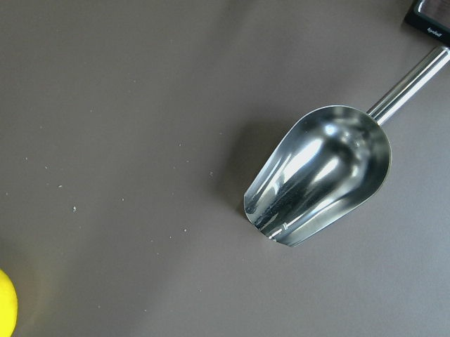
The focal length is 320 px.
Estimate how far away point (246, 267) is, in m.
0.326
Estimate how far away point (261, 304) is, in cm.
32.3
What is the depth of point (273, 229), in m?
0.321
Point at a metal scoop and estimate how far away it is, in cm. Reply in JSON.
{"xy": [330, 163], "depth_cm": 32.0}
